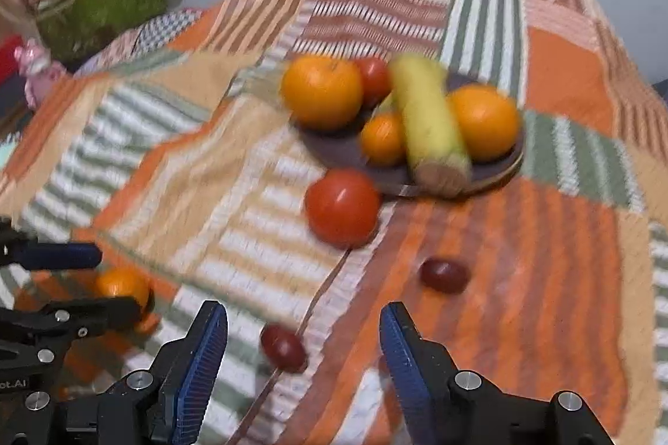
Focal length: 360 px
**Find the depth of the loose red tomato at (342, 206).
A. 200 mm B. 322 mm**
A

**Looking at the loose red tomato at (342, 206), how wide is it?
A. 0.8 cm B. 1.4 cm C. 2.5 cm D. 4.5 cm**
D

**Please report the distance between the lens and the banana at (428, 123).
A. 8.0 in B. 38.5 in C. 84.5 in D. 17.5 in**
A

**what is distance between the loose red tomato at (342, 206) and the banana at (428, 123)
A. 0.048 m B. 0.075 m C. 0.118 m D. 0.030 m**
B

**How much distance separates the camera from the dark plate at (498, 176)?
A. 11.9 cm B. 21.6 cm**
B

